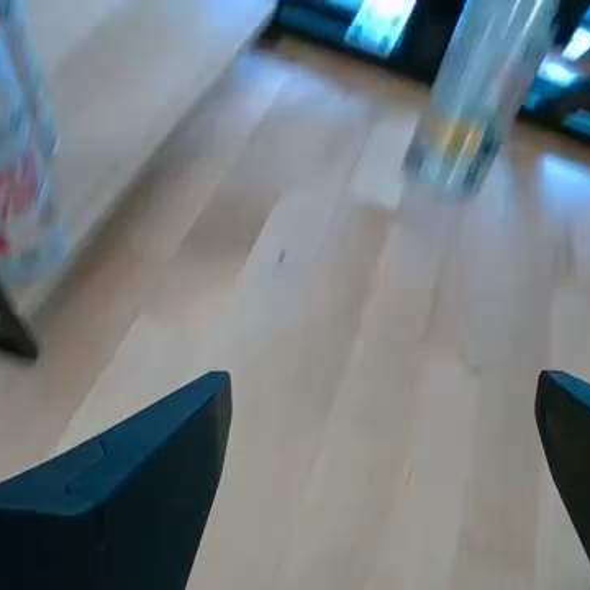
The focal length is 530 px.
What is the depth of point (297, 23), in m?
0.55
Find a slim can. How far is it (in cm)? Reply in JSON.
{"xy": [500, 41], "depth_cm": 30.7}
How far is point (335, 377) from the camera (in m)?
0.35
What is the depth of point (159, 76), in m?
0.41
